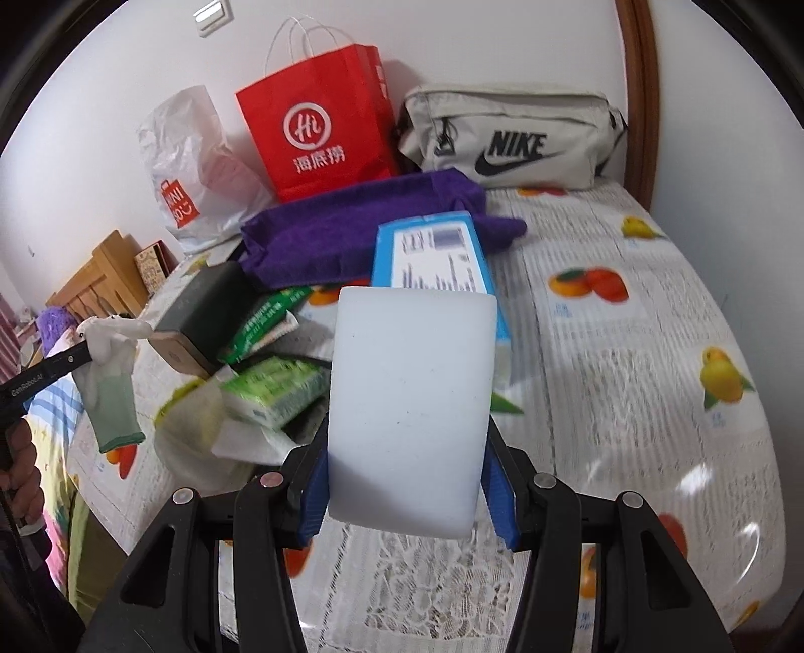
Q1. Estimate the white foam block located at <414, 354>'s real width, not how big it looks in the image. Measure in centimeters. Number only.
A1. 4.9

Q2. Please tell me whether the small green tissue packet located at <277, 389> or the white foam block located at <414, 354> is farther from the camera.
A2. small green tissue packet

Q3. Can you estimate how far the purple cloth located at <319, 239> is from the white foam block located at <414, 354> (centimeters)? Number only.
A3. 37.5

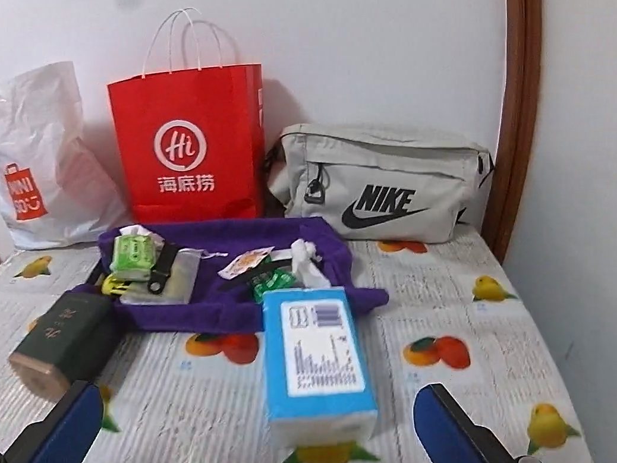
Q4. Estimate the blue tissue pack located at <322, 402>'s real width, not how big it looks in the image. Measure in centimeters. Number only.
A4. 8.9

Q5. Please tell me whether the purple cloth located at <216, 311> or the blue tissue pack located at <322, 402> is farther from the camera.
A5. purple cloth

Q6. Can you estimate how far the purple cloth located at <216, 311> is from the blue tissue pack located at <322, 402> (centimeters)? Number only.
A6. 17.7

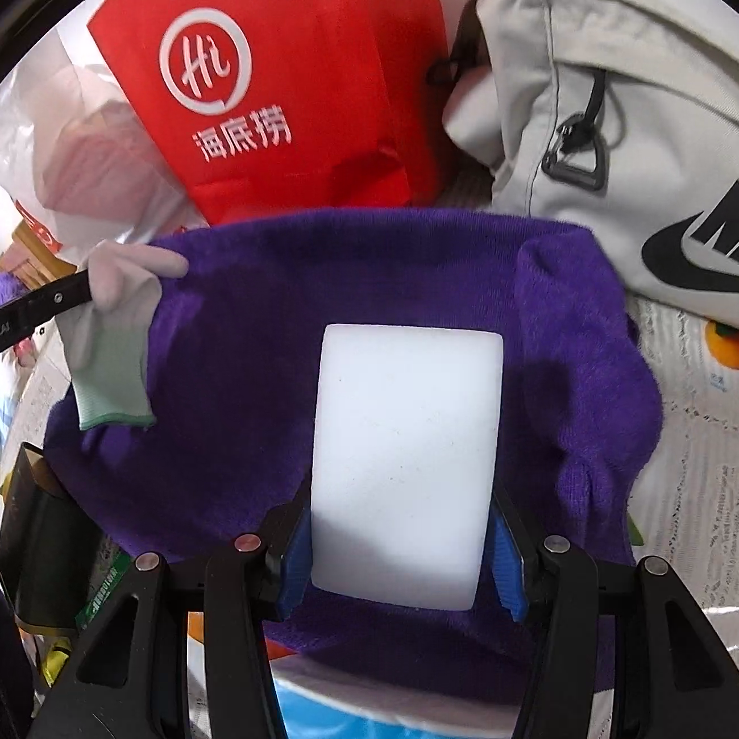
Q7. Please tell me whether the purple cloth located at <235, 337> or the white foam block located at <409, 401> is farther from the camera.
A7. purple cloth

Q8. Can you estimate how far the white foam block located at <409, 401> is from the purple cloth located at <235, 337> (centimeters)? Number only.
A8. 15.6

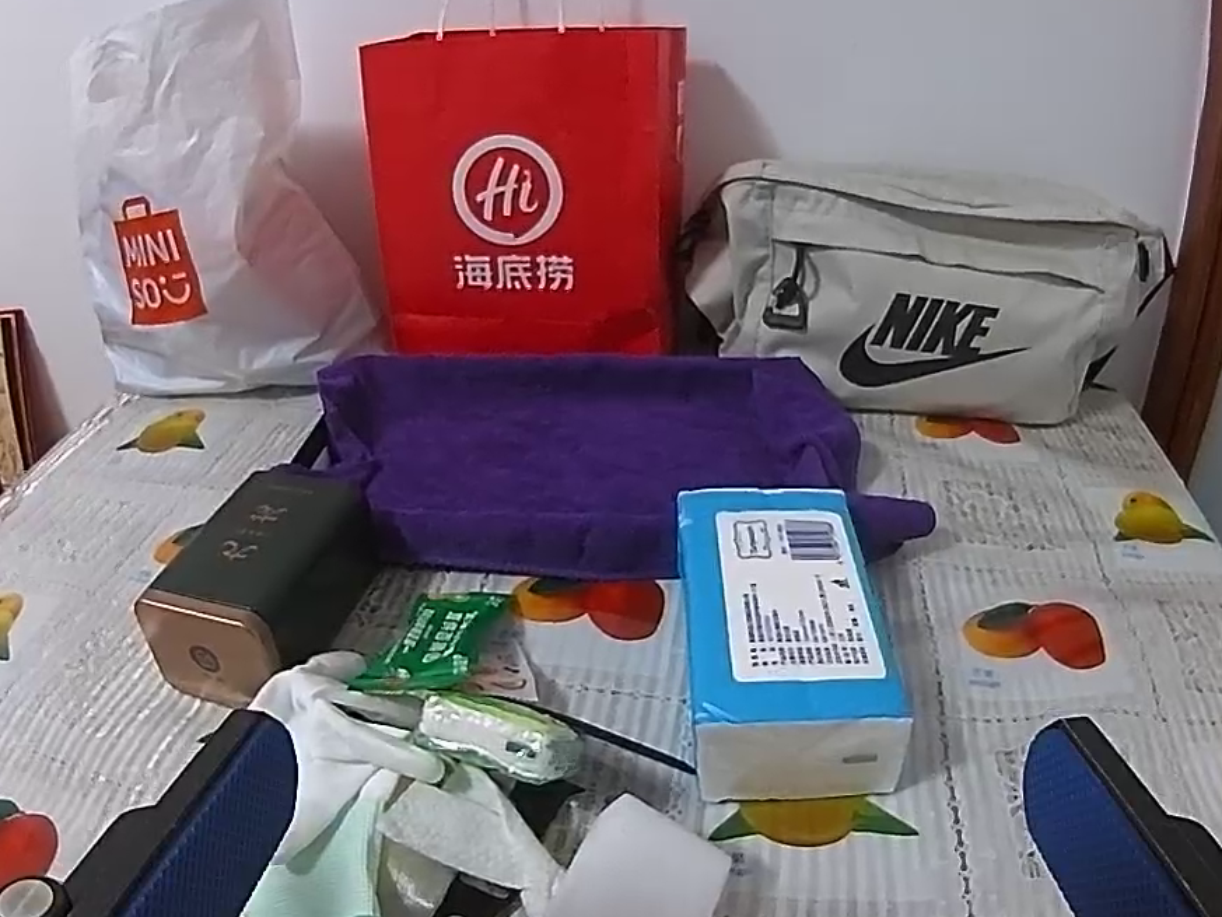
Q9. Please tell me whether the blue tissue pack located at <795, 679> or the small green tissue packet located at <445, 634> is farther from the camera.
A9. small green tissue packet

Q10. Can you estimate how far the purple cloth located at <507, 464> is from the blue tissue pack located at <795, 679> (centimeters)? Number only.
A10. 29.7

